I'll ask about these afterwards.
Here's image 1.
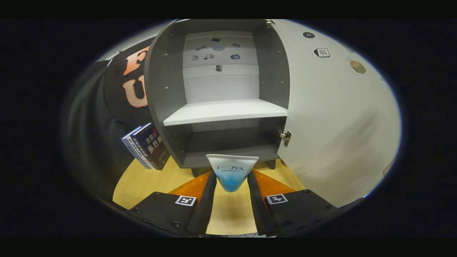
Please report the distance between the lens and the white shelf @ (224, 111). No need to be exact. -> about 38 centimetres
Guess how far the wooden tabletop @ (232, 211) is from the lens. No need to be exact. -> about 31 centimetres
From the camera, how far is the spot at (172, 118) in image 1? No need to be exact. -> about 33 centimetres
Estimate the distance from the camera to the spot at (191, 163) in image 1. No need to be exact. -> about 42 centimetres
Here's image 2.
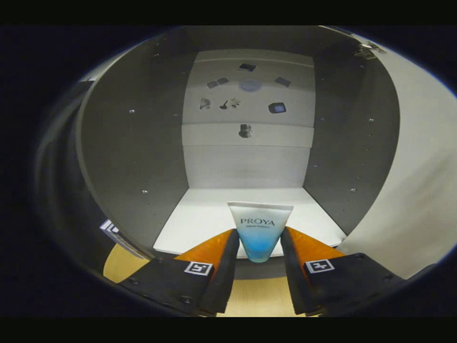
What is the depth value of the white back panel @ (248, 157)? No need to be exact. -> about 47 centimetres
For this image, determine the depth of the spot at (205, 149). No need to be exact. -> about 46 centimetres
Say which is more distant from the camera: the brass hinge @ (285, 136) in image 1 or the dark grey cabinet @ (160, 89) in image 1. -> the brass hinge
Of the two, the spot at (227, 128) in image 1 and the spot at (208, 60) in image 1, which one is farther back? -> the spot at (227, 128) in image 1
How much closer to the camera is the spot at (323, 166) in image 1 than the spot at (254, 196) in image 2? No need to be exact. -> 24 centimetres
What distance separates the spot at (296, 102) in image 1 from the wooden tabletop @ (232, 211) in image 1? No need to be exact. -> about 44 centimetres
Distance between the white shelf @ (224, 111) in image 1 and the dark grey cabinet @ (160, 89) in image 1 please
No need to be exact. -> about 22 centimetres
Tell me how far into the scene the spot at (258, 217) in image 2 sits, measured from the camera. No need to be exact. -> about 12 centimetres
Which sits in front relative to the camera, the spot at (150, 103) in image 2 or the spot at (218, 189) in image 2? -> the spot at (150, 103) in image 2
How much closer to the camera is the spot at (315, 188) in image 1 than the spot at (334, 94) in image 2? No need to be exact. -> 4 centimetres
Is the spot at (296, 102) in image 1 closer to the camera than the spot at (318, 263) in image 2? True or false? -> false
